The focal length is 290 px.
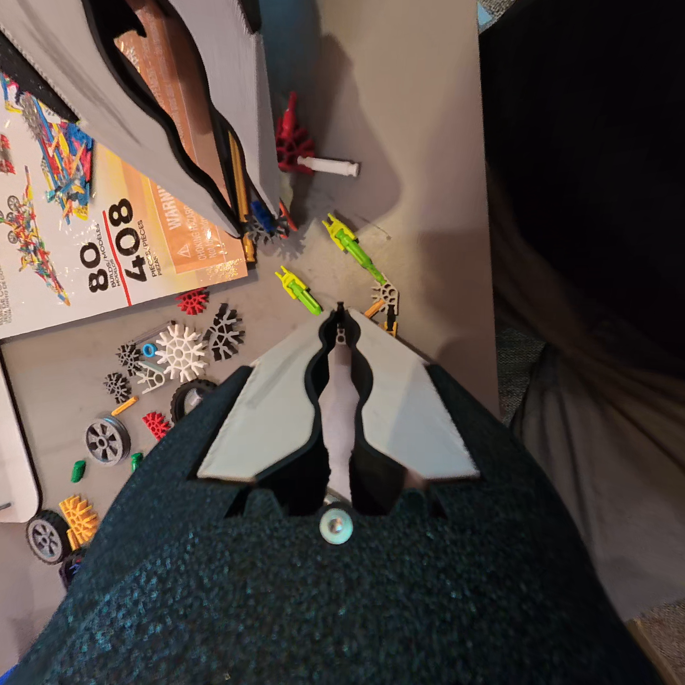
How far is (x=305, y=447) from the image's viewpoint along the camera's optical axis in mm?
69

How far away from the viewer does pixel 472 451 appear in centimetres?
6.8

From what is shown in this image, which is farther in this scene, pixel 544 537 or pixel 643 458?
pixel 643 458

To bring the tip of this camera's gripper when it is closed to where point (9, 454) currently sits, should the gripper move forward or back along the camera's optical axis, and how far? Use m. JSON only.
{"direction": "forward", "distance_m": 0.091}

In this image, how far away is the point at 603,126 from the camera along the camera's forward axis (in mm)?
126

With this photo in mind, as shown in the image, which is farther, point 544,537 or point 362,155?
point 362,155

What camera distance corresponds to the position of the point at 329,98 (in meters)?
0.150

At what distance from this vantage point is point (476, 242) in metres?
0.143

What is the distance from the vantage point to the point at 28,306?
0.687 feet

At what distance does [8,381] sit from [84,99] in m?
0.265

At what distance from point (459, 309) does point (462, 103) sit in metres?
0.097

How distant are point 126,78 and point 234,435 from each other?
0.122 m

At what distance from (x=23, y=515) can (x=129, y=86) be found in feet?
1.145

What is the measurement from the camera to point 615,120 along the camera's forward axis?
0.401ft

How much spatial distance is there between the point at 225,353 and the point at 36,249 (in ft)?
0.526

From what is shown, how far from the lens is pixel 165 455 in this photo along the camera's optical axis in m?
0.068

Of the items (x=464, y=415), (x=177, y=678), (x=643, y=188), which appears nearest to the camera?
(x=177, y=678)

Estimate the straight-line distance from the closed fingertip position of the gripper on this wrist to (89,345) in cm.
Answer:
19.6

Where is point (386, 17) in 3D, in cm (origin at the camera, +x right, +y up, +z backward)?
(2.1, 15.7, -13.9)

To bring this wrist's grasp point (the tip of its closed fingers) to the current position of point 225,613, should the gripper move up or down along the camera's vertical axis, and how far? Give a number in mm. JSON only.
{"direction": "down", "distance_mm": 55}

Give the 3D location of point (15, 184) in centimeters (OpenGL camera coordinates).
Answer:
(-22.7, 11.0, -20.0)

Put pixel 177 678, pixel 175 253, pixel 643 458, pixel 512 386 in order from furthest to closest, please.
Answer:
1. pixel 512 386
2. pixel 643 458
3. pixel 175 253
4. pixel 177 678

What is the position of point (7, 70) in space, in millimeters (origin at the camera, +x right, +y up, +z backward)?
(-98, 80, -84)

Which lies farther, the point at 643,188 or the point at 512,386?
the point at 512,386

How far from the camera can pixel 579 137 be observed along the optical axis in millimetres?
135

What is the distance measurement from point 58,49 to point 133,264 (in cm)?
10.8

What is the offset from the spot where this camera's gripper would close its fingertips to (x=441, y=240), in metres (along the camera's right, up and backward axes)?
(0.050, 0.037, 0.005)
